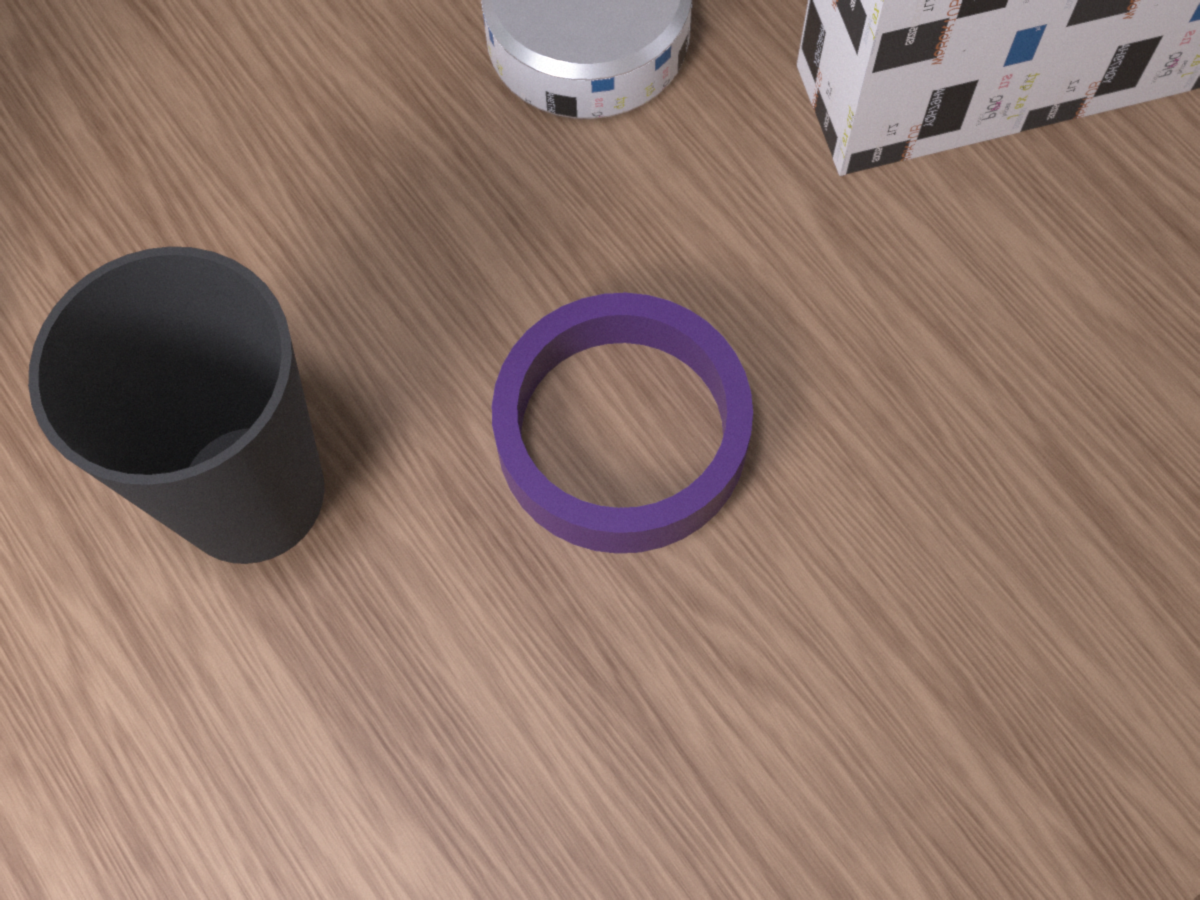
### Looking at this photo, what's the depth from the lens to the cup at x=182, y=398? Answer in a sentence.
Looking through the camera, the cup at x=182, y=398 is about 51.9 cm away.

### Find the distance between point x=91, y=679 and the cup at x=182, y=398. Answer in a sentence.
The vector from point x=91, y=679 to the cup at x=182, y=398 has a length of 10.5 cm.

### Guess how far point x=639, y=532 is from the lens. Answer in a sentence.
From where the picture was taken, point x=639, y=532 is about 51.3 cm away.

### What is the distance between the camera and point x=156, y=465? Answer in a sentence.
Relative to the camera, point x=156, y=465 sits at a depth of 52.0 cm.

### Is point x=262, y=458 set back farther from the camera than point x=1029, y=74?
No.

